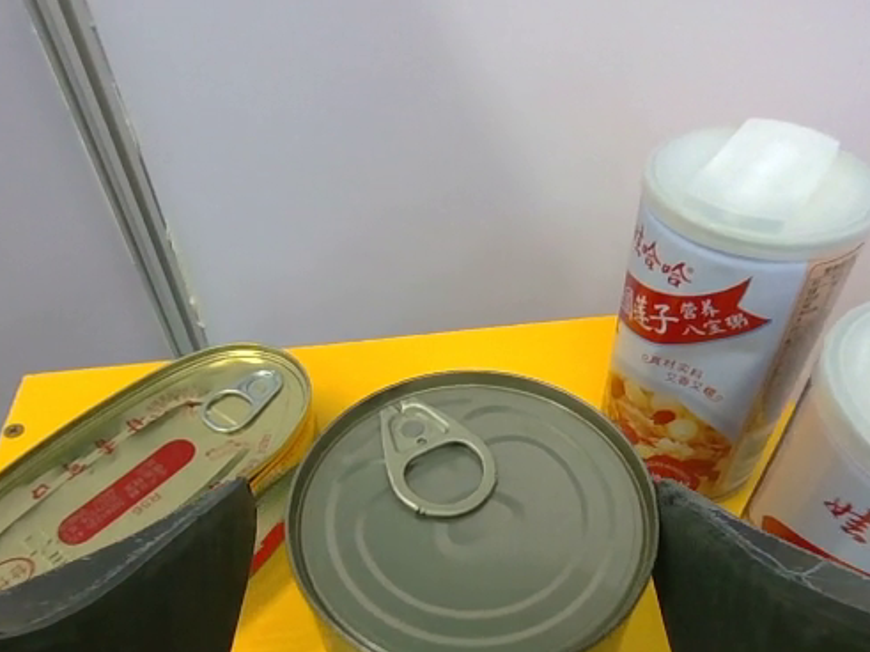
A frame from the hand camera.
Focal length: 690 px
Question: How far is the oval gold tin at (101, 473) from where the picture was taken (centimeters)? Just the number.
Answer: 23.2

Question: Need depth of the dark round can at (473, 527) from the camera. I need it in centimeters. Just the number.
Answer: 13.6

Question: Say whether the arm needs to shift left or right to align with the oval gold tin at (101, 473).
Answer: left

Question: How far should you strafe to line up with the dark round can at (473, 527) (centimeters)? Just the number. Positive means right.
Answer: 0.5

